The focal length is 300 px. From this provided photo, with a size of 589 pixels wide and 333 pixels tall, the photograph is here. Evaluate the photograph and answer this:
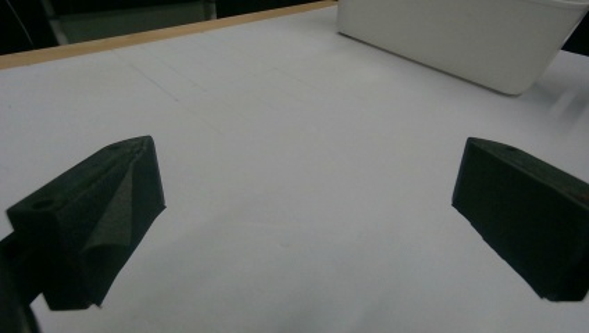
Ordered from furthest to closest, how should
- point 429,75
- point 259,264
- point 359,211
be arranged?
point 429,75, point 359,211, point 259,264

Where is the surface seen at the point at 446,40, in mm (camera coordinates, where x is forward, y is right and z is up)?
(343, 174, 145)

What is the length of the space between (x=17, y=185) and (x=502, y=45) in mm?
429

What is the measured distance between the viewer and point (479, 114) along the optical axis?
0.986 feet

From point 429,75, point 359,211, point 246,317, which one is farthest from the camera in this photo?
point 429,75

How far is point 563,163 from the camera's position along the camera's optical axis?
24.8cm

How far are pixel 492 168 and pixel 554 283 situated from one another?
29mm

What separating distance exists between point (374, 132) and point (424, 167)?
53 mm

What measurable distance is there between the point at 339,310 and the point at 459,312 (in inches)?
2.33

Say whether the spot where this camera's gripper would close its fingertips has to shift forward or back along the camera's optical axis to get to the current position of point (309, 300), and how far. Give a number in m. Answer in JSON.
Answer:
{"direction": "forward", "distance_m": 0.038}

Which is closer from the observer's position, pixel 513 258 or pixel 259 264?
pixel 513 258

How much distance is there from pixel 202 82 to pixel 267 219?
0.627 feet

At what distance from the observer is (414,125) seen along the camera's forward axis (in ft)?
0.903

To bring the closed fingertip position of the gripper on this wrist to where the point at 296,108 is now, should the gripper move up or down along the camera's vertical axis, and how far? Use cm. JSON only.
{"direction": "up", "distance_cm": 4.9}

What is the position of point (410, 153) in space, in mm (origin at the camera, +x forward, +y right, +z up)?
(242, 93, 11)

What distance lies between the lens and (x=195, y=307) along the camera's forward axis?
14.0 cm

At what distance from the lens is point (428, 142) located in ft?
0.841

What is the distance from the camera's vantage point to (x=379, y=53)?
1.328 feet

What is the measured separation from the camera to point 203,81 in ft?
1.019

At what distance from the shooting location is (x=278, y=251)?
0.165 meters

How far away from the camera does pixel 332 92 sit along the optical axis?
0.312m

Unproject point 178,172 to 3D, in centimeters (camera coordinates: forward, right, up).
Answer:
(20.7, -8.0, -0.4)

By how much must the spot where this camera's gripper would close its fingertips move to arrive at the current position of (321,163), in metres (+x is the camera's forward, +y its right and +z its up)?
(0.117, 0.015, -0.002)

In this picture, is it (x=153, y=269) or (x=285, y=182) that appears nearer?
(x=153, y=269)

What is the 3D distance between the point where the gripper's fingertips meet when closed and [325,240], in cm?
8.2

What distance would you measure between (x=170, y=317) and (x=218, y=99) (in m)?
0.201

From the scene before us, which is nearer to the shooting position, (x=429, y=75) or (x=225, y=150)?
(x=225, y=150)
